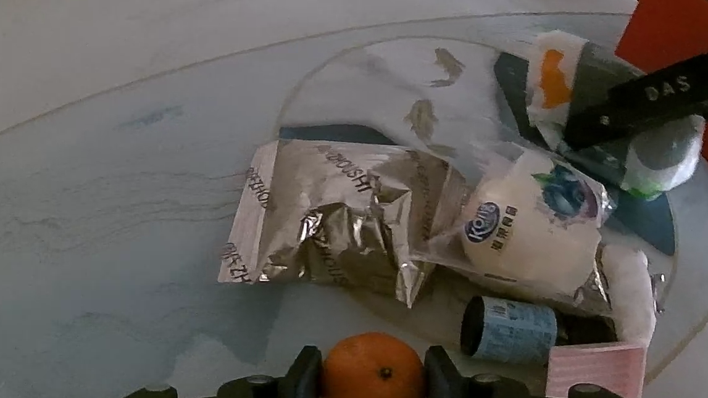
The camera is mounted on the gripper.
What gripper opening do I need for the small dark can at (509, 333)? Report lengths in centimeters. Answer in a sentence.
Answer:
Width-wise, the small dark can at (509, 333) comes in at 2.4 centimeters.
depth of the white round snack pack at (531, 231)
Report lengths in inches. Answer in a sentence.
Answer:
The camera is separated from the white round snack pack at (531, 231) by 6.5 inches.
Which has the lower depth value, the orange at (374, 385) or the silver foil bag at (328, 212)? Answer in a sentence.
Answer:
Of the orange at (374, 385) and the silver foil bag at (328, 212), the one in front from the camera's view is the orange.
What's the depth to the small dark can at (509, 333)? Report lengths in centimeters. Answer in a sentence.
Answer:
The depth of the small dark can at (509, 333) is 16.4 centimeters.
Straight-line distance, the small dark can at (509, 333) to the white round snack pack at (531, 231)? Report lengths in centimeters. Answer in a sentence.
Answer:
As the crow flies, the small dark can at (509, 333) to the white round snack pack at (531, 231) is 3.9 centimeters.
